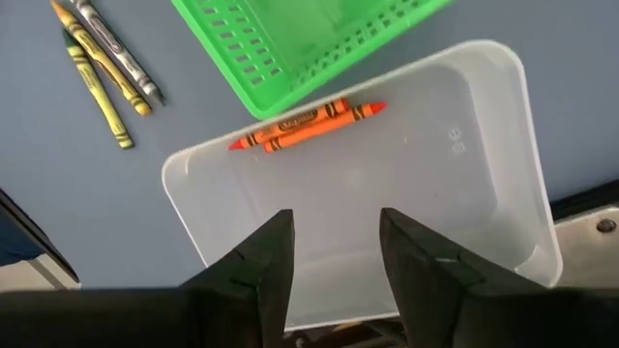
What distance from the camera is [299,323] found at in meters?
0.20

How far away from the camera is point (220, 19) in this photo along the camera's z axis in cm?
16.4

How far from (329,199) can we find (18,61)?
261 mm

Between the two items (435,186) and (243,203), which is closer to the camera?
(435,186)

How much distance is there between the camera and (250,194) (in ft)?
0.81

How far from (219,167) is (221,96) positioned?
0.183ft

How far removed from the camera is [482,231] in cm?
21.4

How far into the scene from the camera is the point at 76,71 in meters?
0.23

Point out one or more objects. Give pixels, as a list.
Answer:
- clear tray [485, 145]

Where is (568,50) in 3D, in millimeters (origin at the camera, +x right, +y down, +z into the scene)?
(141, -67, 169)

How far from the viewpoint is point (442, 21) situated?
175mm

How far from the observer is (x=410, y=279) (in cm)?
8.2

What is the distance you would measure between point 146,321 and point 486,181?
21.6 centimetres

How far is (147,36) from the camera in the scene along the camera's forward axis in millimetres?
213

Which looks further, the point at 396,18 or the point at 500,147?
the point at 500,147

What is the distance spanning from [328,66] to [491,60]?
0.234 ft

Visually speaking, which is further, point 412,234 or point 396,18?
point 396,18

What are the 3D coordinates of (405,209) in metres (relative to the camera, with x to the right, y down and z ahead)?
(0.069, 0.025, 0.224)
